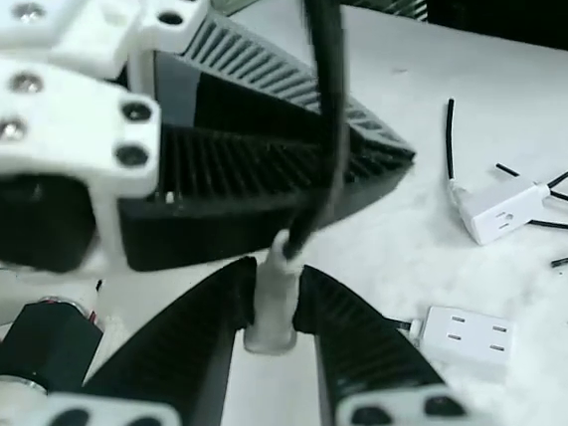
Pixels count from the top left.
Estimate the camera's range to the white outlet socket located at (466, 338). 263 mm
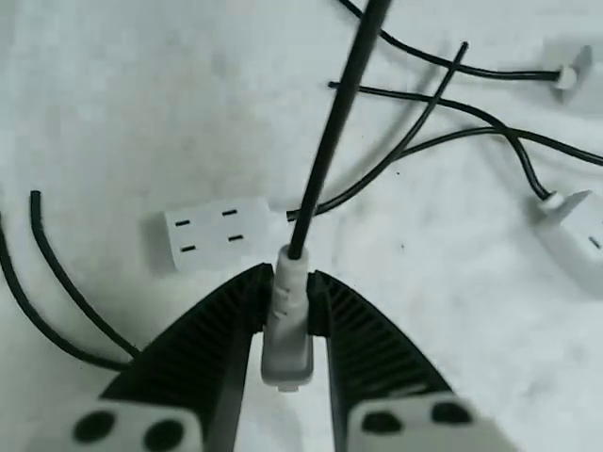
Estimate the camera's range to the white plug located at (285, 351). 126 mm
